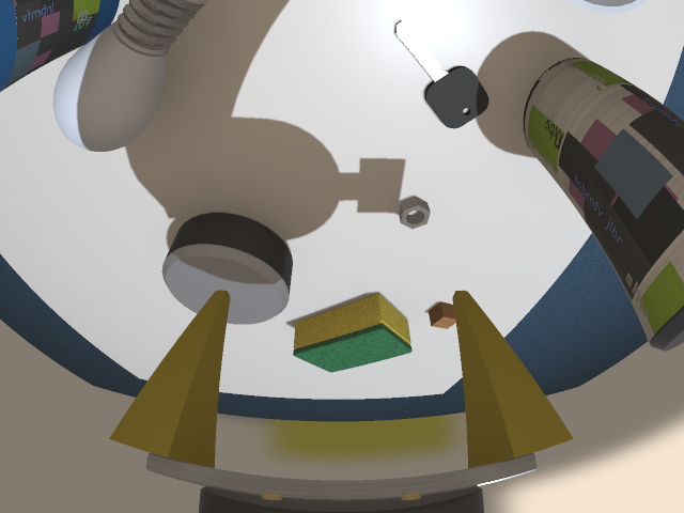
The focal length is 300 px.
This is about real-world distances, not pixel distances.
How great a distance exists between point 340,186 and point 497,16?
0.118 meters

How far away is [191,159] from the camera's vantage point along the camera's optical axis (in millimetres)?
143

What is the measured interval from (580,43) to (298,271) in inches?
8.96

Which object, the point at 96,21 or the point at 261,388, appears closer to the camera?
the point at 96,21

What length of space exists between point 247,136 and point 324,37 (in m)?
0.060

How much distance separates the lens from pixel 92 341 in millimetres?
361

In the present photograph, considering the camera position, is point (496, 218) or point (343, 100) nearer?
point (343, 100)

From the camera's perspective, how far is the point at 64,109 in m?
0.066

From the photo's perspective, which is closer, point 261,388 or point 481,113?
point 481,113

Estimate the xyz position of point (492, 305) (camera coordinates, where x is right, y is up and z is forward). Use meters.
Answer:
(0.143, -0.046, 0.261)

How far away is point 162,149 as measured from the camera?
5.34 inches

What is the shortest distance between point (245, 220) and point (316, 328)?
0.124 meters

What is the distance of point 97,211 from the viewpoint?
16.4 cm

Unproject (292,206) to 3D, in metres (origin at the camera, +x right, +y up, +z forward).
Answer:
(-0.029, 0.029, 0.171)

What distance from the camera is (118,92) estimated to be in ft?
0.240

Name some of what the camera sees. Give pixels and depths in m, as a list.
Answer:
- nut (416, 217): 0.174 m
- sponge (353, 335): 0.227 m
- key (446, 84): 0.112 m
- block (442, 315): 0.242 m
- can (230, 266): 0.156 m
- bulb (120, 75): 0.069 m

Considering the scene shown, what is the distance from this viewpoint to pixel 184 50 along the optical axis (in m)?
0.098

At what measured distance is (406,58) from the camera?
107mm
